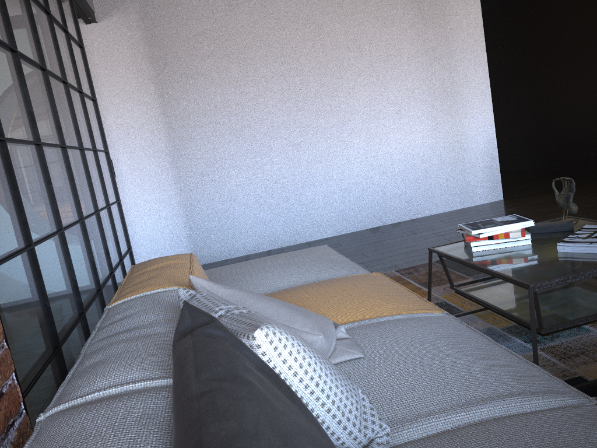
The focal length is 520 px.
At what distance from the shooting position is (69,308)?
2.11m

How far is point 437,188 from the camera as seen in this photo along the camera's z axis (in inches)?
216

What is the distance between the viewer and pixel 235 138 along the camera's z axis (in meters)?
5.02

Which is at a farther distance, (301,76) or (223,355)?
(301,76)

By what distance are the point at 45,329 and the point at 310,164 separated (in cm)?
368

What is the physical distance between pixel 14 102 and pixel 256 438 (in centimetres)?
188

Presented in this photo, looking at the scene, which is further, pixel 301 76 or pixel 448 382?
pixel 301 76

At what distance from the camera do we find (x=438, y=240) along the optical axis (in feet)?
14.2

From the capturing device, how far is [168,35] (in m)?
4.78

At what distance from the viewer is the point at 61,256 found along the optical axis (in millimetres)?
2158

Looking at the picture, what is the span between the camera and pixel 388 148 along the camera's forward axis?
17.5ft

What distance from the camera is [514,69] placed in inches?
291

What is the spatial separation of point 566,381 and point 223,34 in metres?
4.20

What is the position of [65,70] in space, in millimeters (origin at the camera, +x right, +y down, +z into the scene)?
(-1323, -886, 2929)

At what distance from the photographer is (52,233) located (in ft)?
6.83

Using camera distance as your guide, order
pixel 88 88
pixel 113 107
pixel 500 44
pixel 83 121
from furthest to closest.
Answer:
pixel 500 44
pixel 113 107
pixel 88 88
pixel 83 121

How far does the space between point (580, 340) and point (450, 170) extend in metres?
3.59

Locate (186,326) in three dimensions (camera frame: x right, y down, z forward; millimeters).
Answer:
(-189, 168, 872)

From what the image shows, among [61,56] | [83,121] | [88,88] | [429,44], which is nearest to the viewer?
[61,56]

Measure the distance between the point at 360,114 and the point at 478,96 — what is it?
4.31 feet

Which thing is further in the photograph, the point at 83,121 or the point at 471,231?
the point at 83,121

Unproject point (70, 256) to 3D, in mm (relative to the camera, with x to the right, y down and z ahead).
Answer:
(-989, 128, 2239)

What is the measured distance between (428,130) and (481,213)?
3.35 feet
